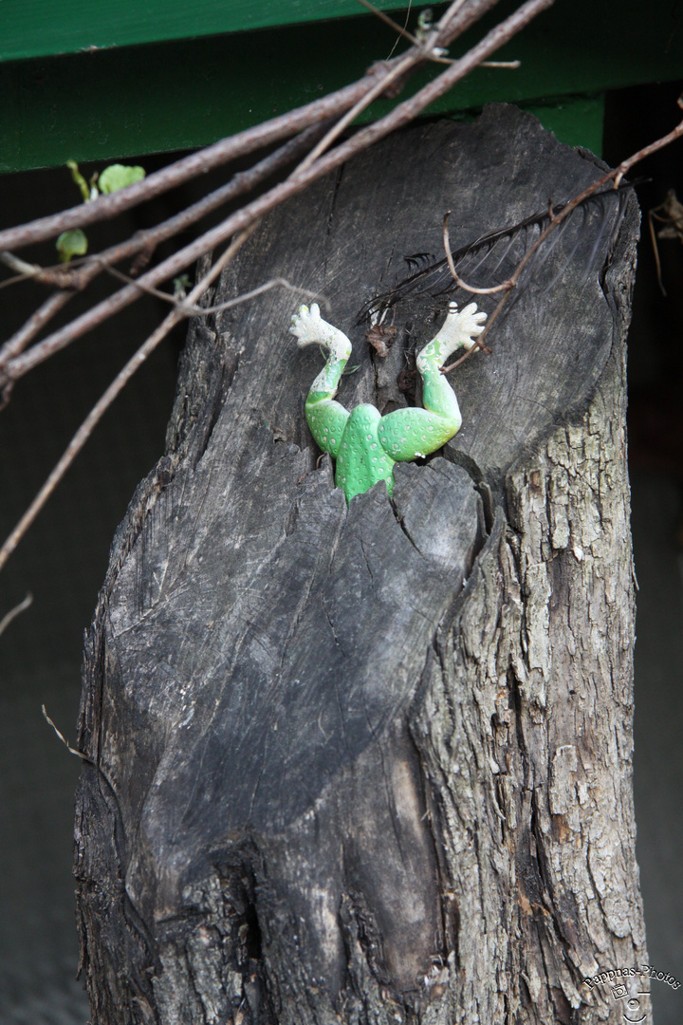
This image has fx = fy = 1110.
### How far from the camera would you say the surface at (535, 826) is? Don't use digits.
sixty-two centimetres

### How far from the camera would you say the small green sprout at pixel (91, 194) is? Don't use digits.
fifty-six centimetres

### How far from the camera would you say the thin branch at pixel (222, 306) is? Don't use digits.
fifty-four centimetres

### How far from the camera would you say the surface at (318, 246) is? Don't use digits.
seventy-four centimetres

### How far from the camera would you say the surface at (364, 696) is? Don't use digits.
fifty-seven centimetres

